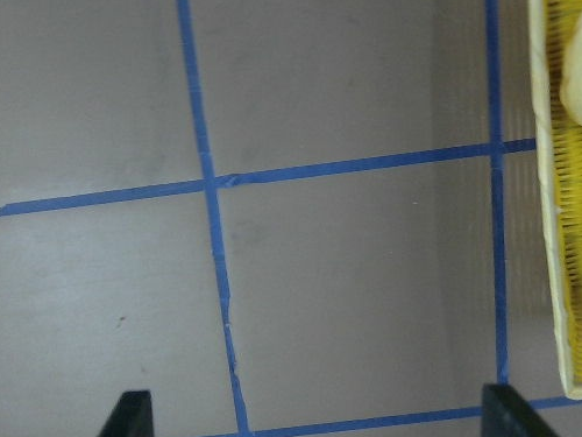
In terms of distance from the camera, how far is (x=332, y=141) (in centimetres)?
44.2

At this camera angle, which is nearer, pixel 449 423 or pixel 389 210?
pixel 389 210

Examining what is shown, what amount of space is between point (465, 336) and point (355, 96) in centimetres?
23.2

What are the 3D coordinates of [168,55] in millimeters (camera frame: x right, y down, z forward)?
(-97, -129, 422)

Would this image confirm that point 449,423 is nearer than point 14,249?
No

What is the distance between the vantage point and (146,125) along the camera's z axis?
1.427 feet

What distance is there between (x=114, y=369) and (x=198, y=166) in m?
0.203

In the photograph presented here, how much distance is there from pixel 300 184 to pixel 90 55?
7.79 inches

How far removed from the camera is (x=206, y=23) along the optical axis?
0.417 meters

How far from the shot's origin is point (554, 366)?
495 mm

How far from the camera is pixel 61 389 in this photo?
19.33 inches

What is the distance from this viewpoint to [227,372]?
1.607 ft

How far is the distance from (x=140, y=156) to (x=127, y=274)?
0.341 ft

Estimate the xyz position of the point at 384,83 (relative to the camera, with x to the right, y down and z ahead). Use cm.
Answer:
(7.5, -10.8, 43.2)

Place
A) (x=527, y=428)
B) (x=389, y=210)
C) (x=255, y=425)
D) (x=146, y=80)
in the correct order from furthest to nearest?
(x=255, y=425), (x=389, y=210), (x=146, y=80), (x=527, y=428)

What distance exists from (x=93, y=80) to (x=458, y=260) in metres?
0.337

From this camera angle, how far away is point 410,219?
1.507ft

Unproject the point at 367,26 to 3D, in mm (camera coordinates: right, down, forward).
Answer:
(59, -150, 421)

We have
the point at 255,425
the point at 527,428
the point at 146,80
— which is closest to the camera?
the point at 527,428

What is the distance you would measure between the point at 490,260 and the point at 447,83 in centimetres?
15.5

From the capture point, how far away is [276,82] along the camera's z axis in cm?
42.9

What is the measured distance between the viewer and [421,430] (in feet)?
1.666

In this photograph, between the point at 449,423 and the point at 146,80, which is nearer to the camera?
the point at 146,80
